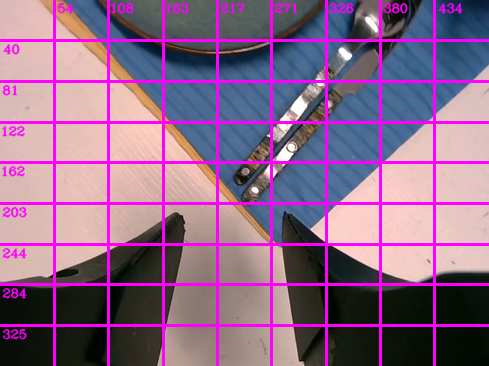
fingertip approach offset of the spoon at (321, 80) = 13 cm
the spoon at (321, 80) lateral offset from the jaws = Right: 7 cm
